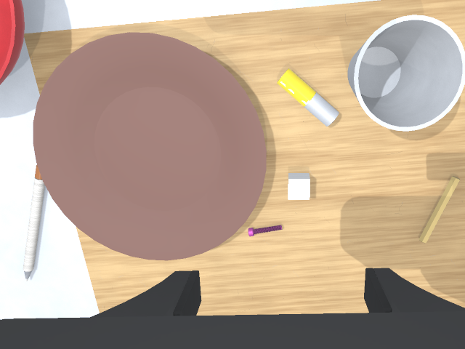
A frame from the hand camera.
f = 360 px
<question>Is the battery seen at (308, 97) beyond where the jaws end up after a 10cm advance along their pointing direction? Format: JSON</question>
<answer>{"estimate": true}</answer>
<question>How far left/right must the TCP travel to sit in line with the battery seen at (308, 97), in cm? Format: JSON Count right as positive.</question>
<answer>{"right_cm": 2.6}</answer>
<question>Relative to the TCP, is the driver bit seen at (439, 209) off to the right? Format: JSON</question>
<answer>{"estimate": true}</answer>
<question>Sideways move to line up with the spot at pixel (165, 138), please. Measure in cm. Format: JSON Use signs: + is right.</question>
<answer>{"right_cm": -11.9}</answer>
<question>Sideways move to line up with the bolt seen at (263, 230), please. Measure in cm. Format: JSON Positive means right.</question>
<answer>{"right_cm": -2.0}</answer>
<question>how far left-right is the pen seen at (33, 224) relative to the hand
Measure in cm. Format: JSON Use signs: + is right.</question>
<answer>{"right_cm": -27.0}</answer>
<question>Measure the sideways offset of the plate seen at (149, 146) from the jaws. Measure in cm. Format: JSON Use signs: + is right.</question>
<answer>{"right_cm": -13.6}</answer>
<question>on the wrist cam picture how far up or down is the battery seen at (308, 97) from where the fingers aim
Measure in cm. Format: JSON Count down as positive.</question>
<answer>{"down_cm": -4.8}</answer>
